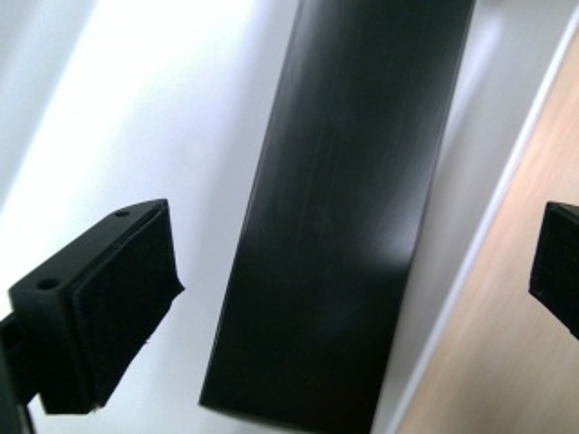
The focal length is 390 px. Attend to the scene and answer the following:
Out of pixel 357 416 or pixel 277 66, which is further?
pixel 277 66

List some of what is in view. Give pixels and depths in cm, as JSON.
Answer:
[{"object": "black box", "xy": [341, 208], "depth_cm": 10.6}]

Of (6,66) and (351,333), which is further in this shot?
(6,66)

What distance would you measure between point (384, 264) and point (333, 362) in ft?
0.097

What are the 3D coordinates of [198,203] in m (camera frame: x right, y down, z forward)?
(-0.038, -0.006, 0.168)

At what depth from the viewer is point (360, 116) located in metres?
0.107

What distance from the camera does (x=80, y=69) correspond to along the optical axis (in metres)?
0.173

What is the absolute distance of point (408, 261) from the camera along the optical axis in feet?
0.341

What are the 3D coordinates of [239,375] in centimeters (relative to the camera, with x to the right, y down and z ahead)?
(-1.3, 4.2, 10.6)

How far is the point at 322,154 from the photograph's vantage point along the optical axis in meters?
0.107

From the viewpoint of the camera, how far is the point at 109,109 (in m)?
0.172

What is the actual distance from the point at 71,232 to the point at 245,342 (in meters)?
0.106

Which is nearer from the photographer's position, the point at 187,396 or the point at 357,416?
the point at 357,416

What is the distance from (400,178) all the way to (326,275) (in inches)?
1.32

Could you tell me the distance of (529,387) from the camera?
156 millimetres

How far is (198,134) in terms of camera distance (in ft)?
0.554

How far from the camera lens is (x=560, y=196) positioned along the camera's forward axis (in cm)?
15.6

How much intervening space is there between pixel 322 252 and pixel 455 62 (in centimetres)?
6.5
